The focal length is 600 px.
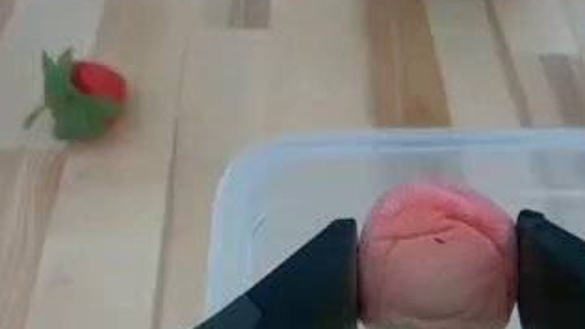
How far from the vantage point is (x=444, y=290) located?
3.75 inches

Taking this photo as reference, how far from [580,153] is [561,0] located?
21.5 cm

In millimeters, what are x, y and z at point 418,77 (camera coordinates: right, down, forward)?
(67, -46, 310)

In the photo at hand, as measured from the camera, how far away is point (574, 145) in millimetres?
178

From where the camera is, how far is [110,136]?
0.927 feet

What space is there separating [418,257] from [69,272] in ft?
0.598

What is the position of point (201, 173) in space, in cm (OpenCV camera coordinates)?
(-3.8, 0.4, 27.2)

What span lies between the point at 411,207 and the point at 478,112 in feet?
0.698

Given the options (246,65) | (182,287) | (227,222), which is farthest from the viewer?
(246,65)

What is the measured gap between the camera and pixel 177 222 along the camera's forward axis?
258 millimetres

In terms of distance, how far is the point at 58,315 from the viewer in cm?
23.5

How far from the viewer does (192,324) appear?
0.232 metres

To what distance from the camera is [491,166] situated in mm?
180

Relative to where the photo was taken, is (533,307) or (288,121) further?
(288,121)

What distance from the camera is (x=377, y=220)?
102 mm

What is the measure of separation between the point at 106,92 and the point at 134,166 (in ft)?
0.111

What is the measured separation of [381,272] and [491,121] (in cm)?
21.6

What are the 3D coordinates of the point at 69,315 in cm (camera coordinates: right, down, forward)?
(-8.0, 5.5, 23.5)

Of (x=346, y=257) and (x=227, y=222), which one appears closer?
(x=346, y=257)

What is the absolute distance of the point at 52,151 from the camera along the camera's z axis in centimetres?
27.7

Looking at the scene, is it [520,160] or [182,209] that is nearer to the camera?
[520,160]

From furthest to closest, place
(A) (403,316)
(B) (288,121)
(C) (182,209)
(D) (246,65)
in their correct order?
(D) (246,65) → (B) (288,121) → (C) (182,209) → (A) (403,316)

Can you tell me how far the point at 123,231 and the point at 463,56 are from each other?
0.635ft
